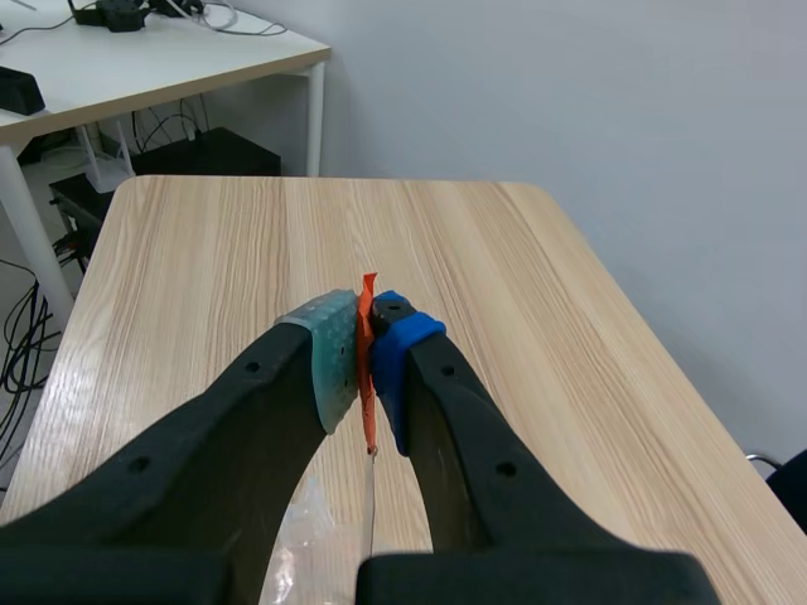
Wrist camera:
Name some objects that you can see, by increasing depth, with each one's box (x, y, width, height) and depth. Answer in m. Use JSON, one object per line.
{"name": "clear plastic bag", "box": [261, 476, 101, 129], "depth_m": 0.331}
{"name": "white desk", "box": [0, 0, 330, 328], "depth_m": 0.779}

